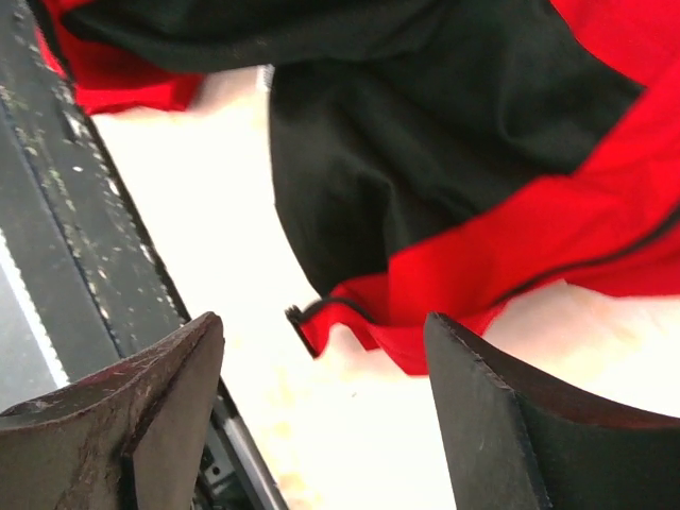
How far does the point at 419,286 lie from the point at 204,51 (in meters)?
0.145

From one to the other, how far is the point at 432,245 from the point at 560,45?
15.0cm

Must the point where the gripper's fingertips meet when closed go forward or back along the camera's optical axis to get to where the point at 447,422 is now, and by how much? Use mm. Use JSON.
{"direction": "back", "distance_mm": 28}

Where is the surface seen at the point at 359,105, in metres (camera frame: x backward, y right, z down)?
(-0.260, 0.011, -0.084)

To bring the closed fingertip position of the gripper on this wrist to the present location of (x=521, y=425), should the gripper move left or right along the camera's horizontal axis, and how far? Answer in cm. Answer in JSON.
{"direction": "right", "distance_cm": 3.5}

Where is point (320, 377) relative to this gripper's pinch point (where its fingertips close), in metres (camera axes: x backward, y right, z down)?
(-0.181, -0.010, 0.067)

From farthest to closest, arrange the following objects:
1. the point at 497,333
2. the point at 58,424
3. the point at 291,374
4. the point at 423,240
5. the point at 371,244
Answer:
the point at 291,374
the point at 497,333
the point at 371,244
the point at 423,240
the point at 58,424

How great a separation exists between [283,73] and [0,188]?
283 mm

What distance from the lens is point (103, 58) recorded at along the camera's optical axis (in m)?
0.203

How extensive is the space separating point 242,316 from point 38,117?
25.3 cm

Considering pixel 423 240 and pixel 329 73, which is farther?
pixel 329 73

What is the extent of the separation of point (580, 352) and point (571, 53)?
180mm

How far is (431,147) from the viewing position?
242mm

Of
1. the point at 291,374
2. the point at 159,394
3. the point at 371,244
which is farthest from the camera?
the point at 291,374

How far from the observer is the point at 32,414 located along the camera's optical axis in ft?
0.226

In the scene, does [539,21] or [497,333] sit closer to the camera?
[539,21]

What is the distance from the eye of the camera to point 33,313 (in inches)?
15.03

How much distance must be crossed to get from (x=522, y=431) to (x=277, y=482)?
0.997ft

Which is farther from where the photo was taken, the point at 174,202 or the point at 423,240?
the point at 174,202

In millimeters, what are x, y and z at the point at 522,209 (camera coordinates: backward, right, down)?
(-233, 92, -23)

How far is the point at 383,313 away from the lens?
0.230 m

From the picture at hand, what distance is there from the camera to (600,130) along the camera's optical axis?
10.32 inches

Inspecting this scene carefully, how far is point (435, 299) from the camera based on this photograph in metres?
0.209

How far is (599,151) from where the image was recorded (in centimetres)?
26.5

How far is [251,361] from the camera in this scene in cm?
34.2

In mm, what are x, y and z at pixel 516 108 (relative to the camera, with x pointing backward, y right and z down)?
(-277, 107, -88)

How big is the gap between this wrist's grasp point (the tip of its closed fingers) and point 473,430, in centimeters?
6.2
